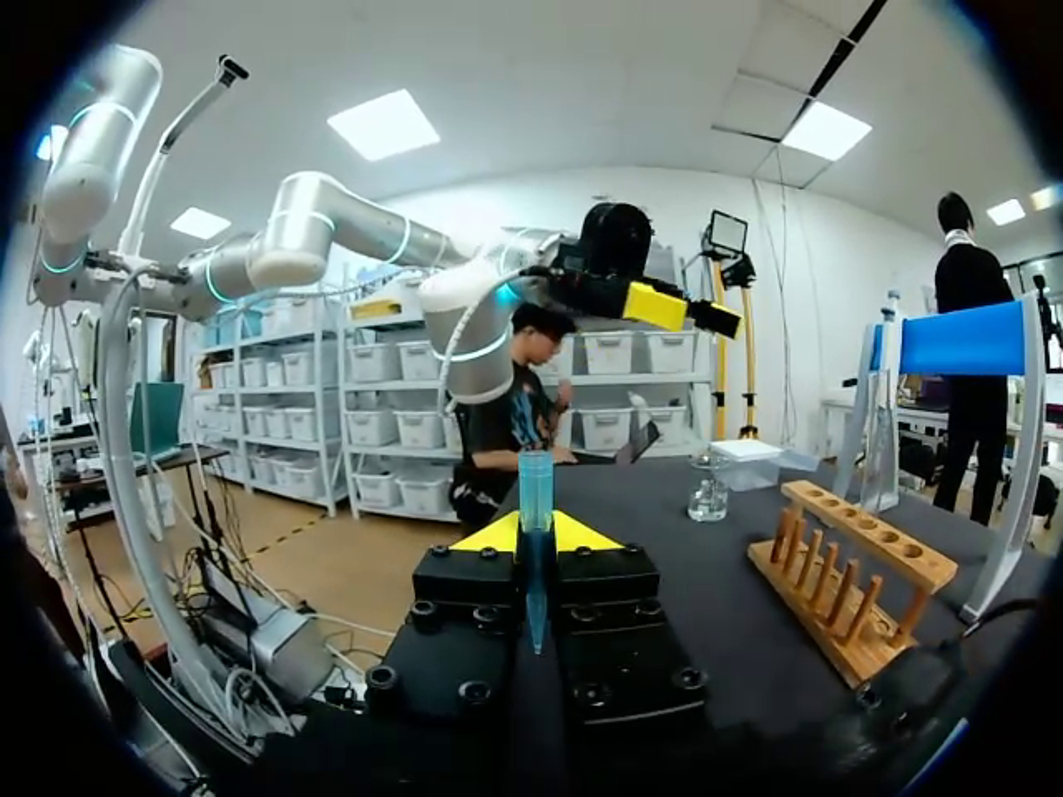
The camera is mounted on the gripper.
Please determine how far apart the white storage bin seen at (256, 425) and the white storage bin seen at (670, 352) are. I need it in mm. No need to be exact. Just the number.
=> 3186
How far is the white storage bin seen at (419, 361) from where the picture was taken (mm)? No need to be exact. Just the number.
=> 2032
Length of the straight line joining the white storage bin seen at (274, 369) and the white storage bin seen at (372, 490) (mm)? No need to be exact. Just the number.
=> 1318
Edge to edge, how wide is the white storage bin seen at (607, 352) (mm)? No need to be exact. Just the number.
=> 251
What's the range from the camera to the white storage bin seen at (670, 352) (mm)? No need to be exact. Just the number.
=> 1848
